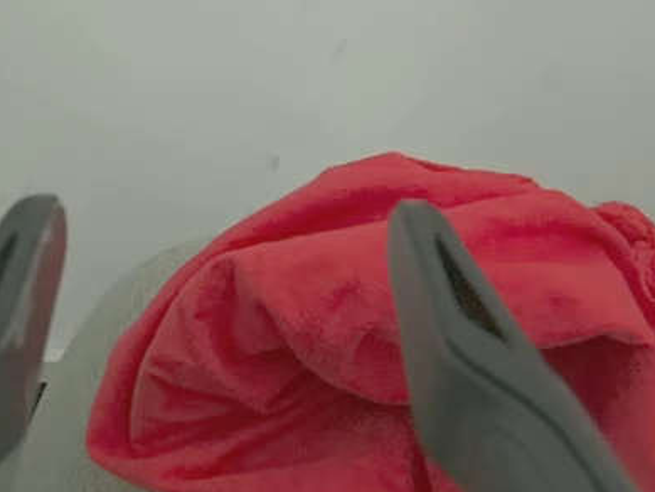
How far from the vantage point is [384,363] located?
198 mm

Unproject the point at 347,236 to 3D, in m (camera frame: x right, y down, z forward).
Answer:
(0.004, -0.003, 0.200)

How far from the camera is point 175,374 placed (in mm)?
216

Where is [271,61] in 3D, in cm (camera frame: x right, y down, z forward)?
(-4.0, -13.1, 57.4)

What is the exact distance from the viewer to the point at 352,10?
0.570m

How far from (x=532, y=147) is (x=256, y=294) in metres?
0.514

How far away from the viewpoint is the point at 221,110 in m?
0.585

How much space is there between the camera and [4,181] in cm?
56.7

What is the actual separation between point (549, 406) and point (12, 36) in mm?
513

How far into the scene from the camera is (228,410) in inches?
8.84

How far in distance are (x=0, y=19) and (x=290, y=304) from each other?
0.406m

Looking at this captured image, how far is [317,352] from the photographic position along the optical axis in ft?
0.633

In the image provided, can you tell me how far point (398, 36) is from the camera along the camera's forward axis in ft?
1.936

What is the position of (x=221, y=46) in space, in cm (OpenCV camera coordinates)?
(-7.4, -13.8, 55.9)

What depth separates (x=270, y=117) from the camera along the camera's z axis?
59.8 centimetres
